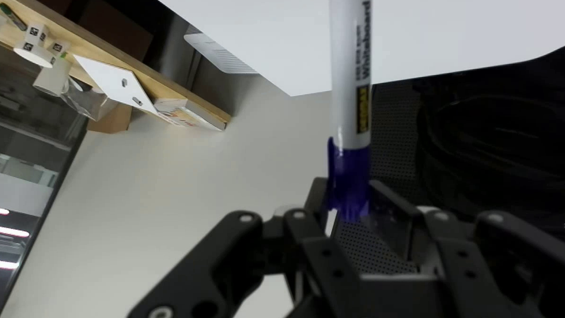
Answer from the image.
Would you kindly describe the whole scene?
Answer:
A black gripper is at the bottom of the view, with a white and purple whiteboard marker between its fingers. Behind it are a pale grey surface, a white panel and a dark mesh-like area. At the upper left, a wooden shelf or ledge holds white cups and other small items, beside a dark glass-like area with bright light reflections.
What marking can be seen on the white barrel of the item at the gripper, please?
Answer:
Dark printed lettering and a yellow label
Does the gap between the lens and the spot at (x=377, y=65) exceed 1 metre?
Answer:
no
Looking at this photo, what's the depth of the spot at (x=271, y=37)?
Answer:
Its depth is about 0.61 metres.
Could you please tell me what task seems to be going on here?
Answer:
The gripper appears to be holding or picking up a whiteboard marker.
Is the marker at (x=349, y=82) at less than 0.05 metres from the camera?
Answer:
no
